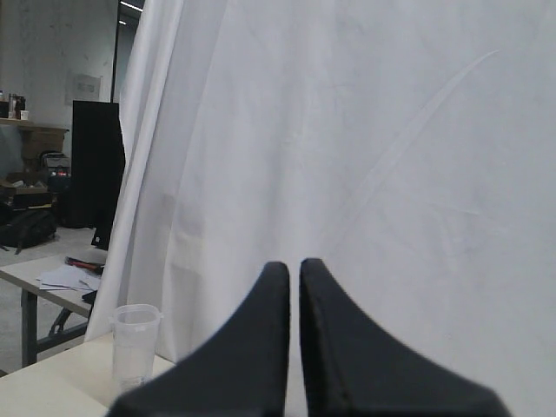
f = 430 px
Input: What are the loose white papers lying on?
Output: The table in the background at left
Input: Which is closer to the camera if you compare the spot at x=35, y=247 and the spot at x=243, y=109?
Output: spot at x=243, y=109
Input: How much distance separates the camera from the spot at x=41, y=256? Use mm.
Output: 3329
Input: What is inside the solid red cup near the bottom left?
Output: The cup there is clear, not solid red.
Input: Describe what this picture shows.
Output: A dark gripper points up from the bottom edge toward a large white curtain, with a clear cup on a pale surface at the lower left and a cluttered room visible beyond the curtain's edge.
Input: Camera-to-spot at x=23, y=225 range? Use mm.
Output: 3480
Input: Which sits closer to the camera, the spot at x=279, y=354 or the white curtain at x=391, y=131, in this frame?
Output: spot at x=279, y=354
